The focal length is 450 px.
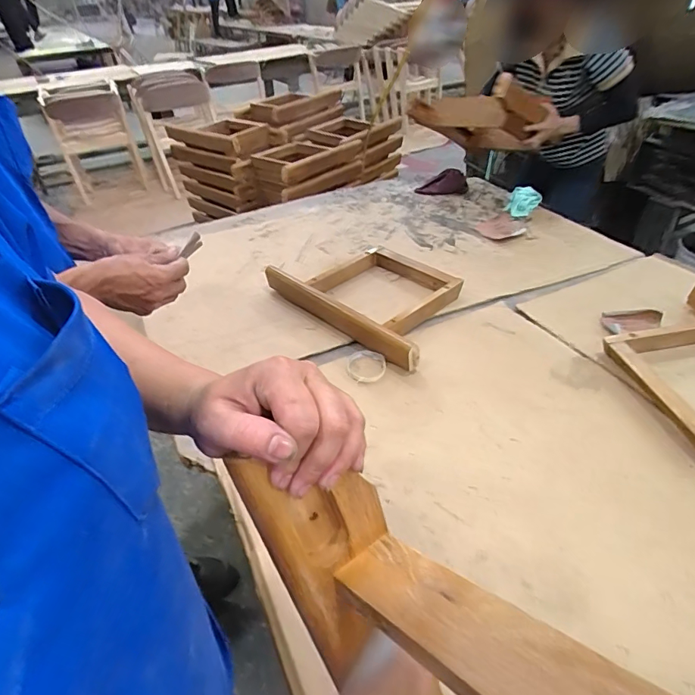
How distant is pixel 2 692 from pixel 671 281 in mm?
1299

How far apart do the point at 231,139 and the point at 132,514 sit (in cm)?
221.5

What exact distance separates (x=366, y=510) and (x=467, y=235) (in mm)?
1223

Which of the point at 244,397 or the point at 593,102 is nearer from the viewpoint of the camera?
the point at 244,397

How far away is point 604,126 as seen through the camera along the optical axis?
4.647 ft

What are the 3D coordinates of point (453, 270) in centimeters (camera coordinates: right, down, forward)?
(28.6, -20.7, 121.4)

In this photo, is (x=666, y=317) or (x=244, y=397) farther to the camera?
(x=666, y=317)

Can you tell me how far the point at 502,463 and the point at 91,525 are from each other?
671 millimetres

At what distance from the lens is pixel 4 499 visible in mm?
168

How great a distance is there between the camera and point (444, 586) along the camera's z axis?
0.814 ft

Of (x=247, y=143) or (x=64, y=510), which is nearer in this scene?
(x=64, y=510)

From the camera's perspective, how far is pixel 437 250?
1349 mm

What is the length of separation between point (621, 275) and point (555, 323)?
0.302m

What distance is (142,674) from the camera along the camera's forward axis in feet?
0.737

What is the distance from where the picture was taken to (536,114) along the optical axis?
1.341 m

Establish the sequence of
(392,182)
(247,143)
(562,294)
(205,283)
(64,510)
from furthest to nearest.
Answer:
(247,143) → (392,182) → (205,283) → (562,294) → (64,510)

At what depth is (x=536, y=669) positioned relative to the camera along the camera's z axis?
19.3 cm

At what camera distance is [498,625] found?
8.52 inches

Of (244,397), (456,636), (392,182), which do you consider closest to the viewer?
(456,636)

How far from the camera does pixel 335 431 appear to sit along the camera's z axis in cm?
25.0

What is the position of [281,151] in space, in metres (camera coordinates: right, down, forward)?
(-0.345, -1.020, 2.350)

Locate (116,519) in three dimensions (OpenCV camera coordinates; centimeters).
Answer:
(-10.9, 8.1, 21.3)

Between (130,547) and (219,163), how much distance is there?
227.5 cm
